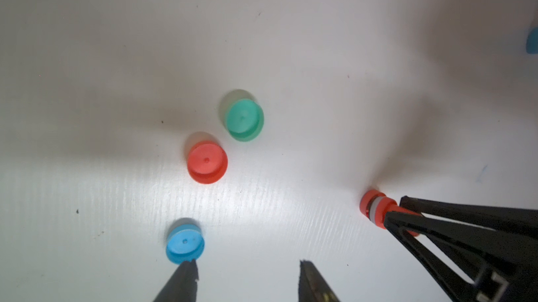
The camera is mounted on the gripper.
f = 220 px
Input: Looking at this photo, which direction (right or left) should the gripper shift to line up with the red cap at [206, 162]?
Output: Left
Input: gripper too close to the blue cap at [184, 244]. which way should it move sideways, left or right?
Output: Right
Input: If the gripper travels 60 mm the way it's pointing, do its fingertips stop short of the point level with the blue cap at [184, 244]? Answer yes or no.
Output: No
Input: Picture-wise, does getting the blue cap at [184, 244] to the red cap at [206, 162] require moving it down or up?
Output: Up
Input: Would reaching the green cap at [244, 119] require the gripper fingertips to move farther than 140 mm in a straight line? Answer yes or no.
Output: No
